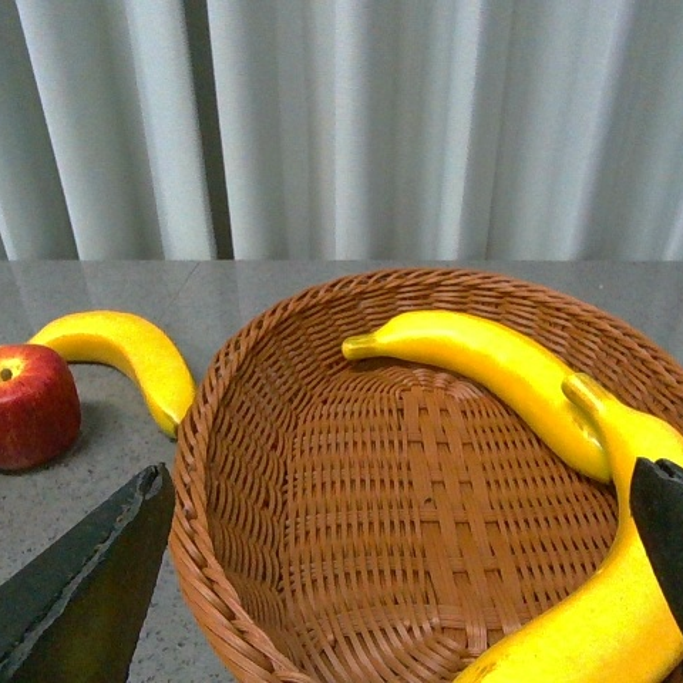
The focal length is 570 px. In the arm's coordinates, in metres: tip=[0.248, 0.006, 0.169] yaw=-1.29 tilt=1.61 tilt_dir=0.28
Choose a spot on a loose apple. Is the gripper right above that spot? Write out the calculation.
Loose apple: pixel (13, 406)
Where the gripper would land: below the picture
Error right in the picture ~ -0.190 m
Error up in the picture ~ 0.179 m
Picture right, in the arm's axes = (cos(yaw), sin(yaw)) = (cos(-1.29), sin(-1.29)) = (0.277, -0.961)
Picture up, in the arm's axes = (-sin(yaw), cos(yaw)) = (0.961, 0.277)
Move = error right * picture right + error up * picture up = -0.190 * (0.277, -0.961) + 0.179 * (0.961, 0.277) = (0.119, 0.232) m
Target = tip + move = (0.248, 0.006) + (0.119, 0.232) = (0.367, 0.238) m
Length of the move = sqrt(0.119**2 + 0.232**2) = 0.261 m
Lined up (within 0.02 m)? 0.261 >= 0.02, so no
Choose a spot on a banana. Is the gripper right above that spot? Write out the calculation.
Banana: pixel (127, 357)
Where the gripper would land: below the picture
Error right in the picture ~ -0.158 m
Error up in the picture ~ 0.264 m
Picture right, in the arm's axes = (cos(yaw), sin(yaw)) = (cos(-1.29), sin(-1.29)) = (0.277, -0.961)
Picture up, in the arm's axes = (-sin(yaw), cos(yaw)) = (0.961, 0.277)
Move = error right * picture right + error up * picture up = -0.158 * (0.277, -0.961) + 0.264 * (0.961, 0.277) = (0.210, 0.225) m
Target = tip + move = (0.248, 0.006) + (0.210, 0.225) = (0.458, 0.231) m
Length of the move = sqrt(0.210**2 + 0.225**2) = 0.308 m
Lined up (within 0.02 m)? 0.308 >= 0.02, so no
